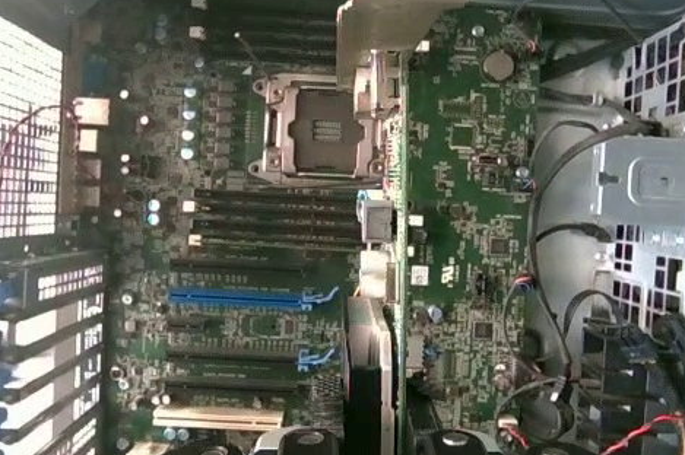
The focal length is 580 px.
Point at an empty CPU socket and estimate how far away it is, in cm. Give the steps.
Position in the image: (305, 126)
Edges: (313, 75), (313, 184)
Apparent size = 184 - 75 = 109 px
Actual size ≈ 7.4 cm
Depth = focal length · actual size / apparent size = 580 · 7.4 / 109 = 39.4 cm
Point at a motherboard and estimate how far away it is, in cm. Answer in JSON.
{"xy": [465, 153], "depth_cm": 39.2}
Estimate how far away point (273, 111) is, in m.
0.386
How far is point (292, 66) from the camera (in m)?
0.389
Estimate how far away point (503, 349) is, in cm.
39.5
